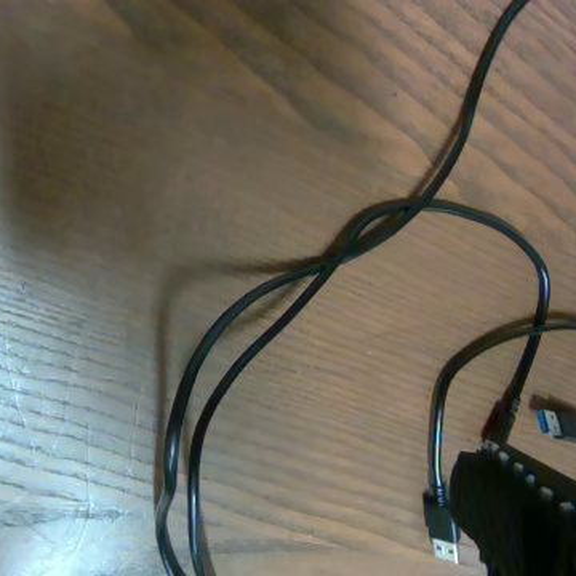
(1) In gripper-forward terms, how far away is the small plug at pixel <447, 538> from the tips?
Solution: 4.4in.
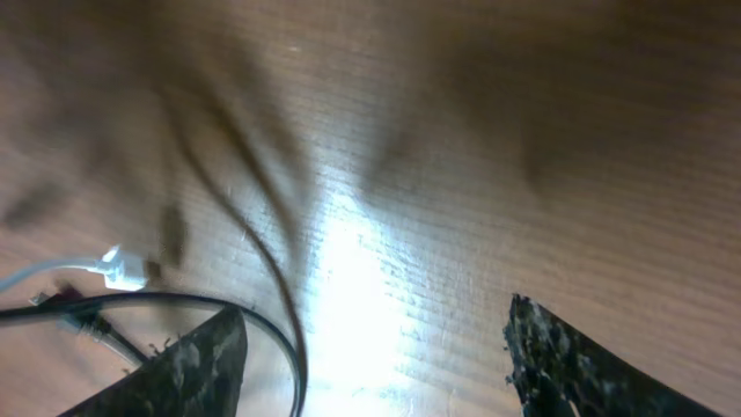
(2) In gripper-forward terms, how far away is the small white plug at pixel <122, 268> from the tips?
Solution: 2.9in.
